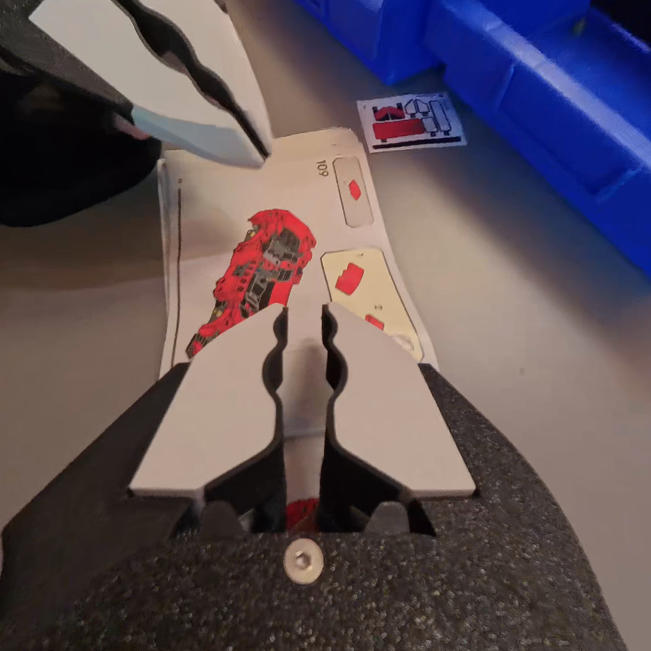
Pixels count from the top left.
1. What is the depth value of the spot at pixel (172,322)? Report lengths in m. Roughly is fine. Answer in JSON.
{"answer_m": 0.18}
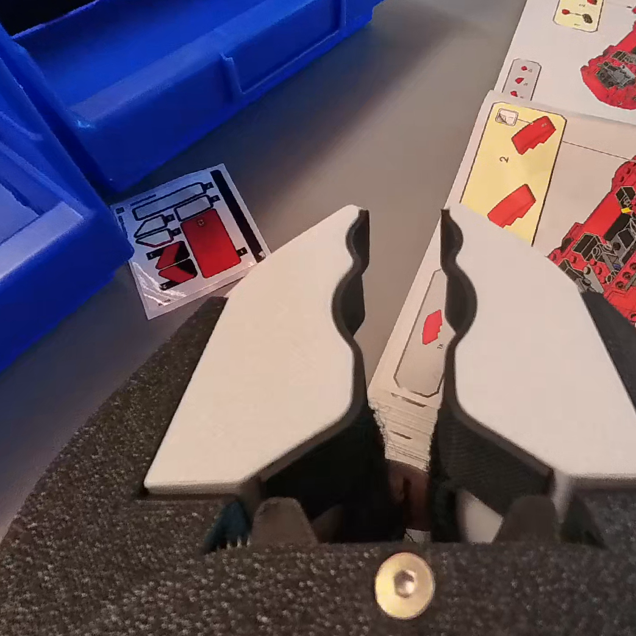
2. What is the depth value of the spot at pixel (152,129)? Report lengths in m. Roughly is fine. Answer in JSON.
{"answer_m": 0.19}
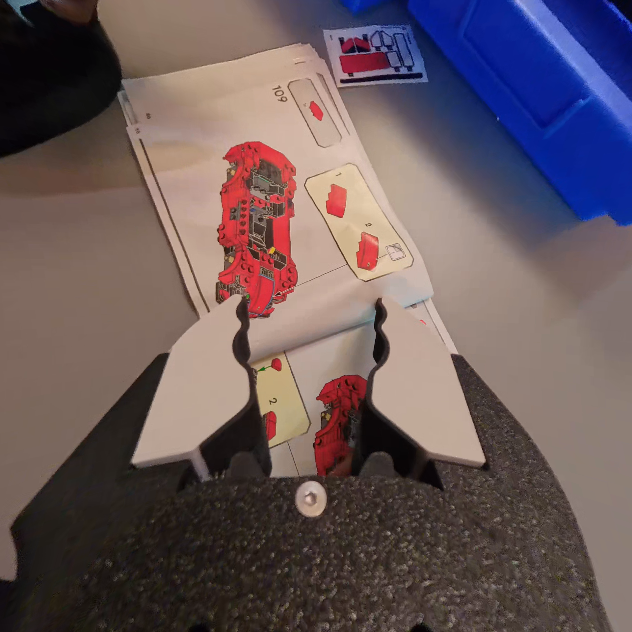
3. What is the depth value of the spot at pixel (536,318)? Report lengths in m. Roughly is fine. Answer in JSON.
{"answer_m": 0.15}
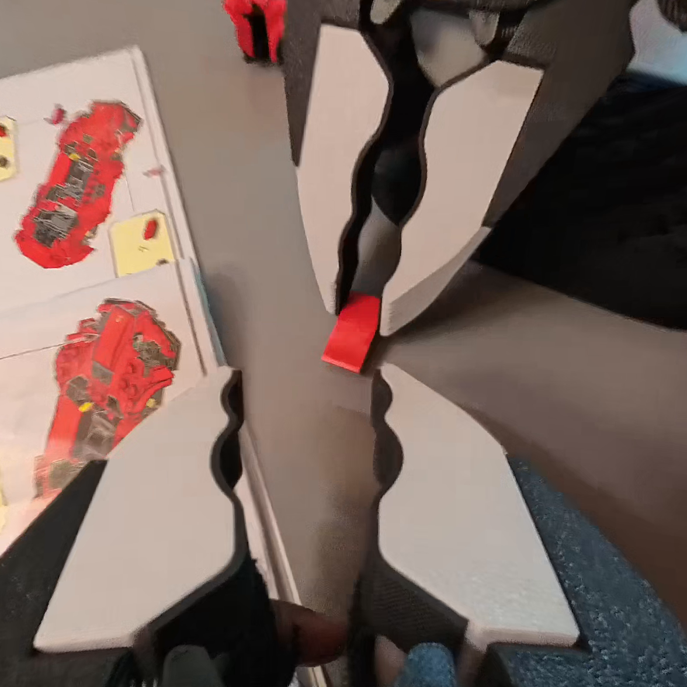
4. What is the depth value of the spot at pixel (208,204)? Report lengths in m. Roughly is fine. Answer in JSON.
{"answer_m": 0.24}
